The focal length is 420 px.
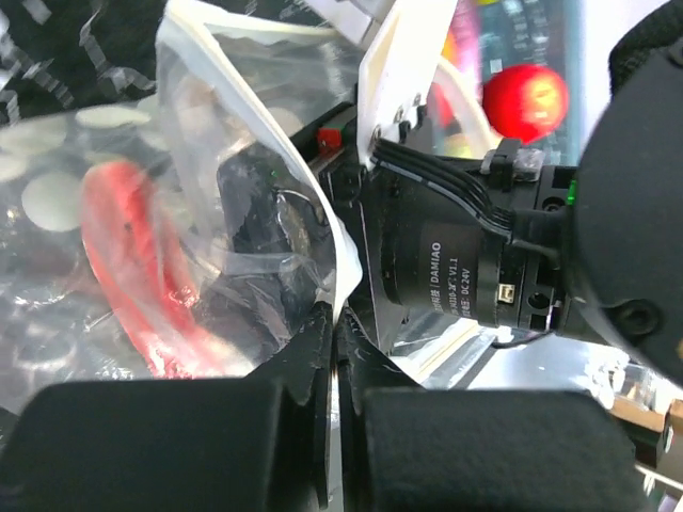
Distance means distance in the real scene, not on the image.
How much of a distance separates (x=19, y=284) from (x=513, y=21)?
535mm

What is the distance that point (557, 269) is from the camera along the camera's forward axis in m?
0.120

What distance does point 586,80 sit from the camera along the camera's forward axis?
639mm

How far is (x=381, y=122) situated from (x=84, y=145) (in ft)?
0.543

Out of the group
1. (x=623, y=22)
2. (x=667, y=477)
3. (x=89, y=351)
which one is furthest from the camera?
(x=667, y=477)

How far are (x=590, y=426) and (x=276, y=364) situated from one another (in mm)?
69

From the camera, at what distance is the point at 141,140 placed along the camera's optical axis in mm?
221

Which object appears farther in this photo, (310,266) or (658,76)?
(310,266)

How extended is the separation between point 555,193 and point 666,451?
489.7 centimetres

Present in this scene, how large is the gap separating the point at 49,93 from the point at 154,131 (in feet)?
0.161

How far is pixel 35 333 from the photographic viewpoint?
210mm

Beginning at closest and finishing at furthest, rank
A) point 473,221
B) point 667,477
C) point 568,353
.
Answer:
point 473,221 < point 568,353 < point 667,477

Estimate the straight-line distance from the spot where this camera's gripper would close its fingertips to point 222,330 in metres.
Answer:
0.060

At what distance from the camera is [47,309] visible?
0.692ft

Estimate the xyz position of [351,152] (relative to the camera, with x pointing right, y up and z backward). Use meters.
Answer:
(0.003, 0.033, -0.126)

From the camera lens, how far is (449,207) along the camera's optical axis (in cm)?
13.3

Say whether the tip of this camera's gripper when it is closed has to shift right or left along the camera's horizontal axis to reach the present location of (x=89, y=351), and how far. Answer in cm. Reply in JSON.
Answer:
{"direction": "left", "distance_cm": 13.4}

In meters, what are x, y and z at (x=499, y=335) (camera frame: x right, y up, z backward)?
(0.209, -0.101, -0.552)

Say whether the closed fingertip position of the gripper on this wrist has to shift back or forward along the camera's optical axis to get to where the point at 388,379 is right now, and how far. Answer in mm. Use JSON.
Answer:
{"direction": "back", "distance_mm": 64}

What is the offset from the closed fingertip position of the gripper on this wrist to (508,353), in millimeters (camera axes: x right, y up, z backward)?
(234, -112, -431)

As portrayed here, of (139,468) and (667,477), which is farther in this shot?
(667,477)

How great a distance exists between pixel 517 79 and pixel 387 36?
34.0cm

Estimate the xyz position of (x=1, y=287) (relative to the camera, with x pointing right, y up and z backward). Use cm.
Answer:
(-16.5, -1.3, -19.9)

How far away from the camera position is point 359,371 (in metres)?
0.089

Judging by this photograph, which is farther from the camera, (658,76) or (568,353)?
(568,353)

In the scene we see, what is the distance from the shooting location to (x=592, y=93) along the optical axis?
2.167 ft

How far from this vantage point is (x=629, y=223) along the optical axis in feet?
0.277
